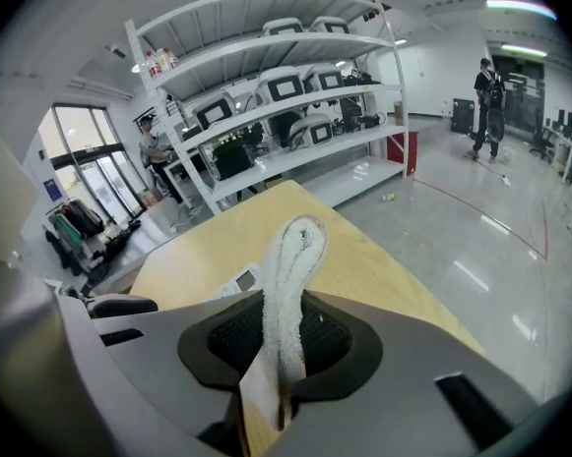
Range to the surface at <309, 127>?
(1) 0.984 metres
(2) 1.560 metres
1
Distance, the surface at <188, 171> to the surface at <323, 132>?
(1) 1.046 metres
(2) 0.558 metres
1
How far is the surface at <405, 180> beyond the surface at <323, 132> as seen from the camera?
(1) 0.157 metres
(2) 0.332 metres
2
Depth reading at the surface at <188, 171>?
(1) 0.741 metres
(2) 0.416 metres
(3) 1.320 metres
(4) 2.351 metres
1
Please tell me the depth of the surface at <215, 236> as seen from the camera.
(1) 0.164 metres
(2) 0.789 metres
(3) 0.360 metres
3
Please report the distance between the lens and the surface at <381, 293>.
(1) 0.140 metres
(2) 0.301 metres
1
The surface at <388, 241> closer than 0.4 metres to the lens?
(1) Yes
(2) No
2
